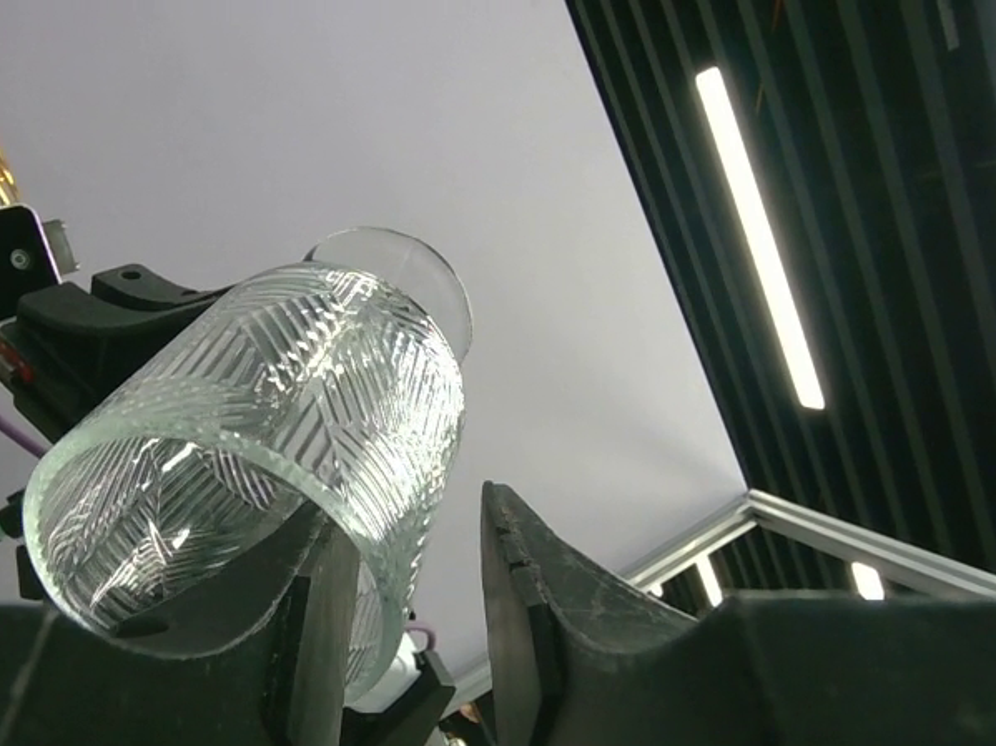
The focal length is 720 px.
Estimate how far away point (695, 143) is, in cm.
260.6
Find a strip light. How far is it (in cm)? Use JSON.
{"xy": [725, 128], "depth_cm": 248.7}
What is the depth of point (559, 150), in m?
0.84
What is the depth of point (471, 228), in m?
0.82
